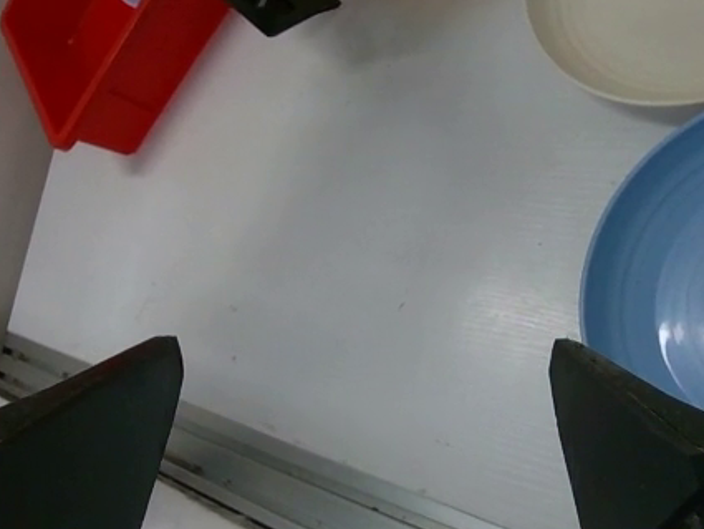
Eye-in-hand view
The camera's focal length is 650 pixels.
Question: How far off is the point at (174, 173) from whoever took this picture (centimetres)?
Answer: 61.7 centimetres

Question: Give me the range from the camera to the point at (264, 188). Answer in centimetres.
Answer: 52.9 centimetres

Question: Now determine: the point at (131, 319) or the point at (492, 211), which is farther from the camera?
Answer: the point at (131, 319)

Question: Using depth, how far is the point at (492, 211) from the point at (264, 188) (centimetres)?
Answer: 21.1 centimetres

